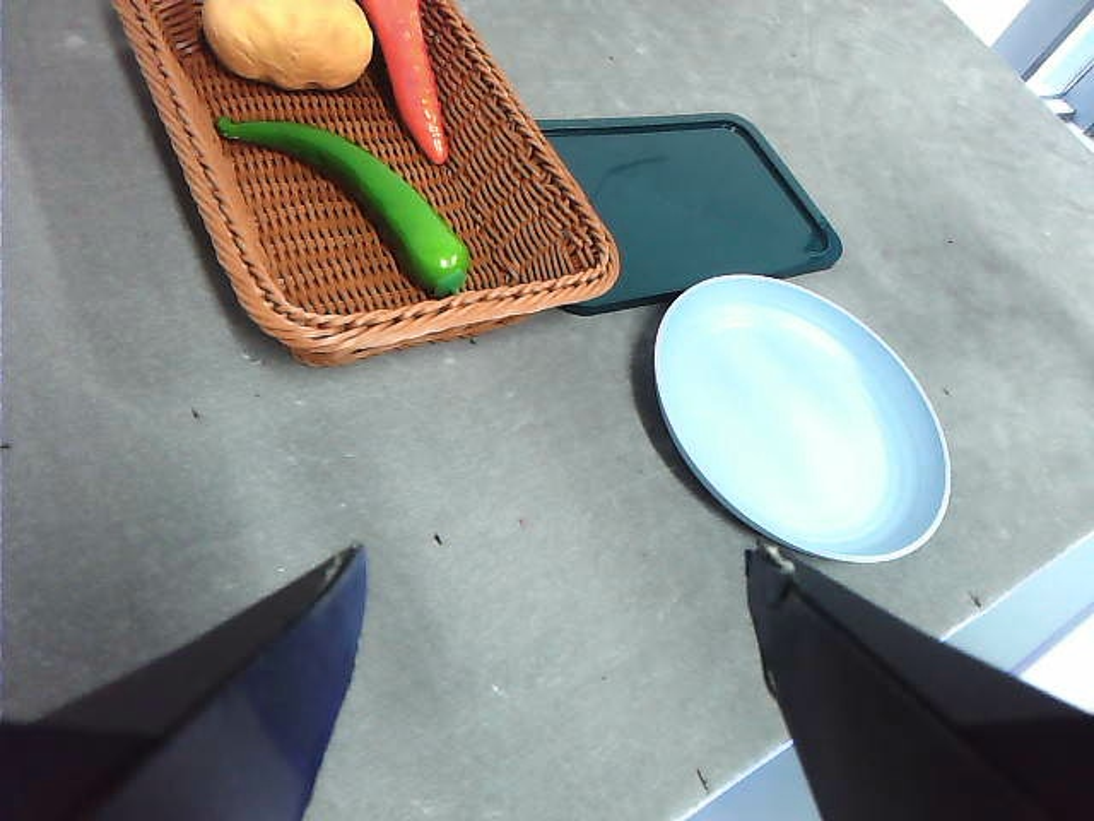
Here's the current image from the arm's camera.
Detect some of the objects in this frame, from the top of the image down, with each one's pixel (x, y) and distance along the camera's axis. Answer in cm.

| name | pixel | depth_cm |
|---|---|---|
| red chili pepper | [395, 24] | 45.4 |
| yellow potato | [281, 43] | 42.2 |
| dark green tray | [686, 200] | 55.7 |
| green chili pepper | [428, 248] | 39.6 |
| brown wicker basket | [298, 255] | 40.6 |
| light blue plate | [800, 419] | 48.4 |

